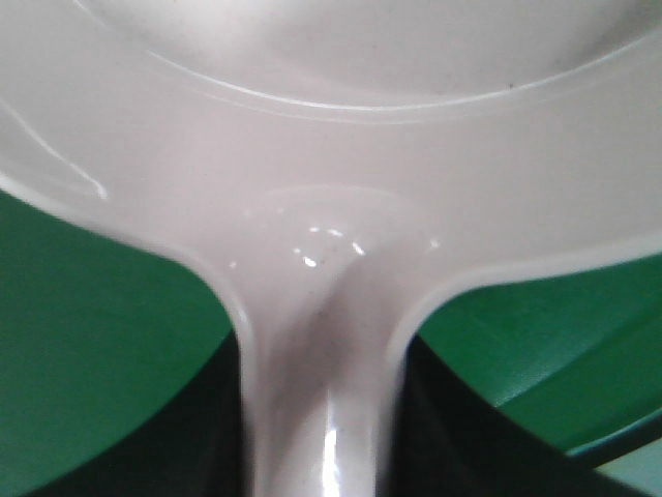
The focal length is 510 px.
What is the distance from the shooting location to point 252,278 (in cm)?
11.2

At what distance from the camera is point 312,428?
0.374 ft

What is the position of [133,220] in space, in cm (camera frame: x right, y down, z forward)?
(-4.3, -0.1, 12.1)

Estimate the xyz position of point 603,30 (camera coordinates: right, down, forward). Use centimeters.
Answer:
(6.0, -4.1, 10.7)

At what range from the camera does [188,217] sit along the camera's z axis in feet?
0.376

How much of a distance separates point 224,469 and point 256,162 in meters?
0.069

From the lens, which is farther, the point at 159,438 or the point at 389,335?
the point at 389,335

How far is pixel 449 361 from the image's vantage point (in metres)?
0.177

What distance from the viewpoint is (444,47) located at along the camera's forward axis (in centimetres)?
11.3

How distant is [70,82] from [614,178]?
11.3 cm

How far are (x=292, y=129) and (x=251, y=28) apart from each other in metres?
0.023

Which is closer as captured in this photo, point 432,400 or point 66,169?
point 432,400

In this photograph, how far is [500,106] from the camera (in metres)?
0.113

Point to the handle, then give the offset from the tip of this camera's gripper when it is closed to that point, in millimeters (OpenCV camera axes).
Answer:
(322, 393), offset (1, 7, -6)

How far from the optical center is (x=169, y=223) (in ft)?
0.383

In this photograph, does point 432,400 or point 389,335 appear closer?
point 432,400

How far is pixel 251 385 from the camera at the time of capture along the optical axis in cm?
10.8
